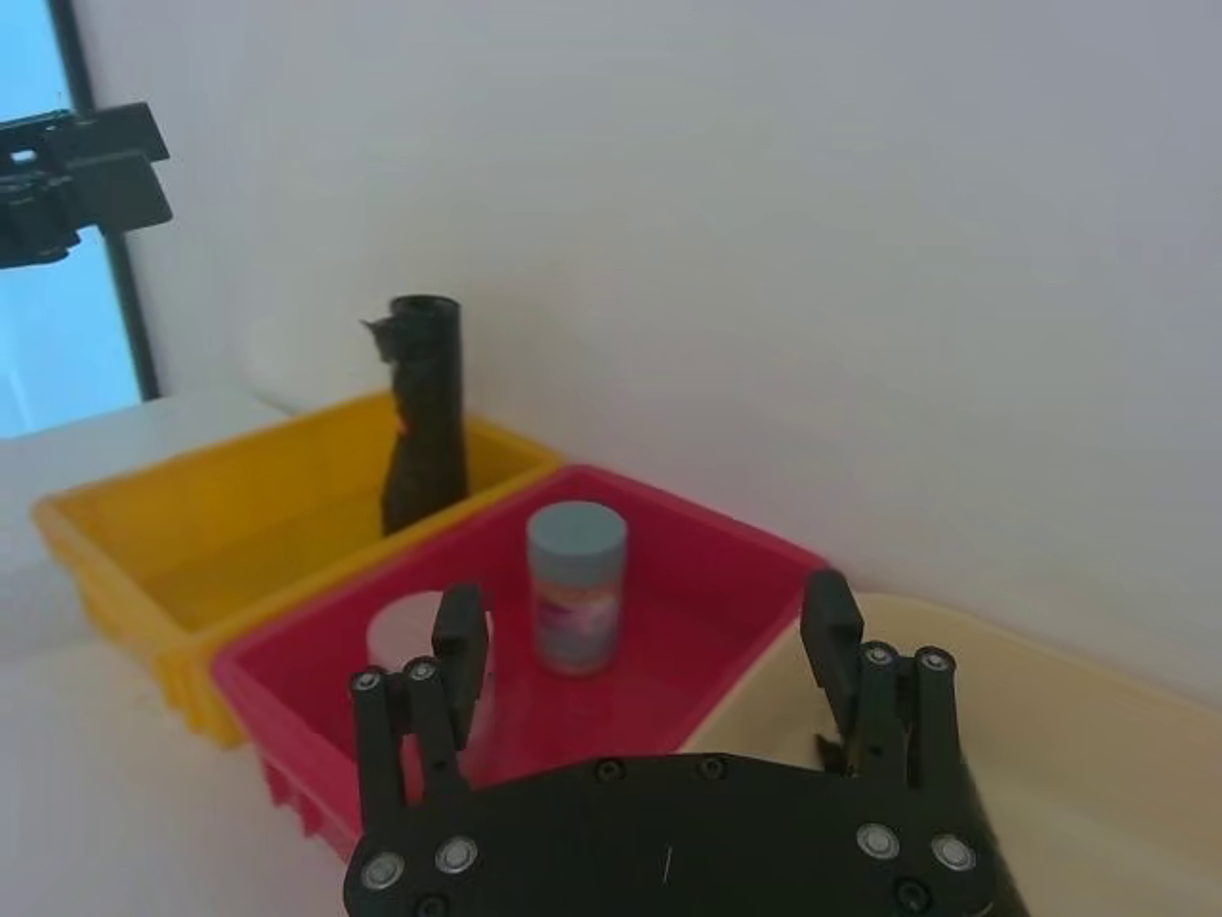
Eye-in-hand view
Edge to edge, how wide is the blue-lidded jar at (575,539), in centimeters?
roughly 4.3 centimeters

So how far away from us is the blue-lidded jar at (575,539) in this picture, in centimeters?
roughly 36.2 centimeters

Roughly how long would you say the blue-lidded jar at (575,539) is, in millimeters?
roughly 88 millimeters

